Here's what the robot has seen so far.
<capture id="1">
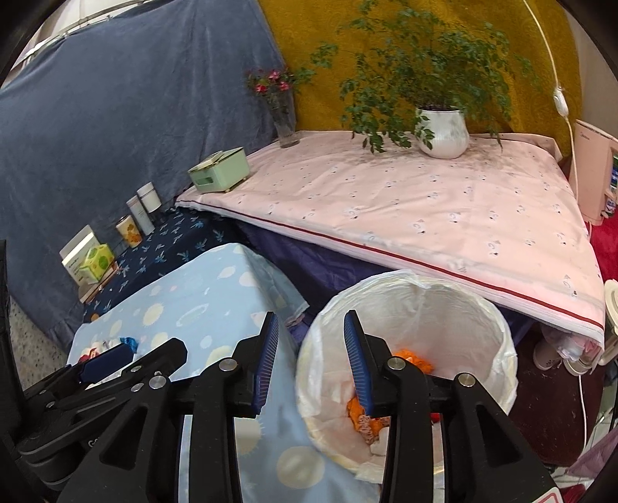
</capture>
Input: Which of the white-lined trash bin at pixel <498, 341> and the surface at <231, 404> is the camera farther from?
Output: The white-lined trash bin at pixel <498, 341>
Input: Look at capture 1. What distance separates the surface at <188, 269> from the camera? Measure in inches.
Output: About 20.2 inches
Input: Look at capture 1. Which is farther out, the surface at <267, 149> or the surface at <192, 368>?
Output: The surface at <267, 149>
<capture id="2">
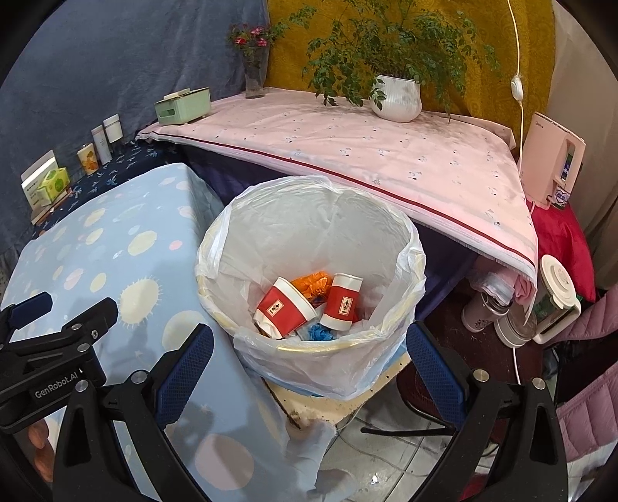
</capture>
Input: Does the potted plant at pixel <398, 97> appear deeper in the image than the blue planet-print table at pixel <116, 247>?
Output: Yes
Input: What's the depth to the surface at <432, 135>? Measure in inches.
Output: About 19.8 inches
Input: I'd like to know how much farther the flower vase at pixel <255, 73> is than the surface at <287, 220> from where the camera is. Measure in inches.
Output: About 20.1 inches
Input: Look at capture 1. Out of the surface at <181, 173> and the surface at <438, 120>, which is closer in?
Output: The surface at <438, 120>
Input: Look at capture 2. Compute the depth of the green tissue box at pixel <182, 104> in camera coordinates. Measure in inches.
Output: About 22.7 inches
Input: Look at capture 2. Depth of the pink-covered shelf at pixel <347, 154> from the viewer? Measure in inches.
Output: About 14.7 inches
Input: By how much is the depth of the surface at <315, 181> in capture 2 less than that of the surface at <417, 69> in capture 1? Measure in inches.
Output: 2.6 inches
